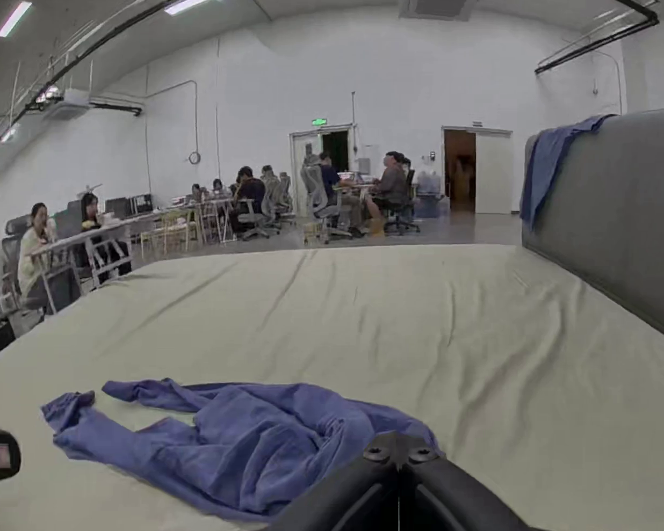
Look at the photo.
Query: I'd like the distance from the camera to pixel (477, 400). Report lengths in inches.
Result: around 13.8 in
Query: I'd like the distance from the camera to pixel (383, 67). Report lengths in inches.
Result: around 243.3 in
Query: I'd like the distance from the camera to pixel (316, 77). Report lengths in inches.
Result: around 256.1 in
Query: I'd like the distance from the camera to pixel (607, 294). Report lengths in inches.
Result: around 22.8 in
Query: I'd like the distance from the camera to pixel (575, 311). Report lengths in inches.
Result: around 21.1 in
Query: I'd like the distance from the camera to pixel (300, 45). Report lengths in inches.
Result: around 249.4 in
Query: What distance separates pixel (473, 262) from the camera (inches)?
Result: around 39.0 in
